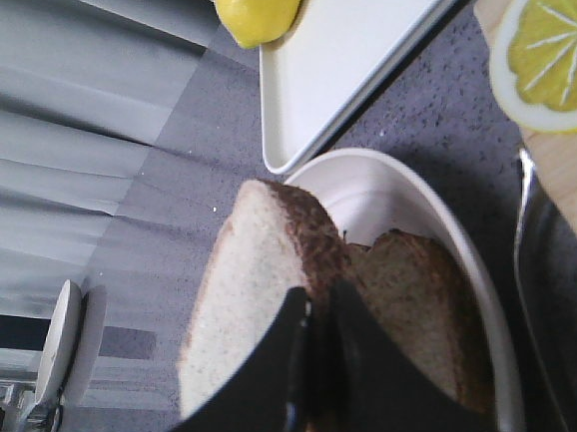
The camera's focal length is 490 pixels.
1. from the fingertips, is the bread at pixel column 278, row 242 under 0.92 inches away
No.
